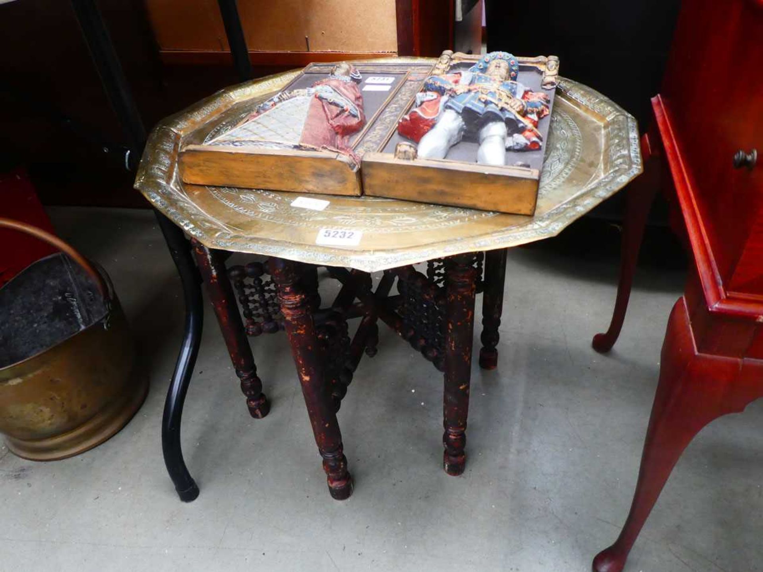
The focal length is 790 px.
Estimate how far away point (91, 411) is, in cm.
130.5
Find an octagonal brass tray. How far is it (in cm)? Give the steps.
Position in the image: (387, 222)
Edge pixels: (154, 203), (639, 172)
Size in the image = sqrt((639 - 154)**2 + (203 - 172)**2) = 486 px
Real size ~ 56.9 cm
Depth = focal length * real size / size in the image = 790 * 56.9 / 486 = 92.5 cm
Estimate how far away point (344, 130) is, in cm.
100.4
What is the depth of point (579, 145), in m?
1.026
